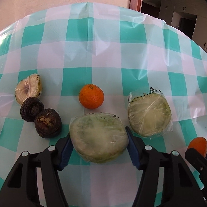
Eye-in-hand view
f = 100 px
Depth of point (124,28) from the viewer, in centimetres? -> 16.2 cm.
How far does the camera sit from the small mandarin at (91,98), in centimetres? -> 13.9 cm.
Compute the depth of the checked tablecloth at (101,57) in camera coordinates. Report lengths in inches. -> 7.1 in.
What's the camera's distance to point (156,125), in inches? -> 4.4 in.
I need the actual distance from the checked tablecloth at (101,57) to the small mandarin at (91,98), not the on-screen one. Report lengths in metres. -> 0.095 m.
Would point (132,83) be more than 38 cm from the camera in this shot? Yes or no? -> No.
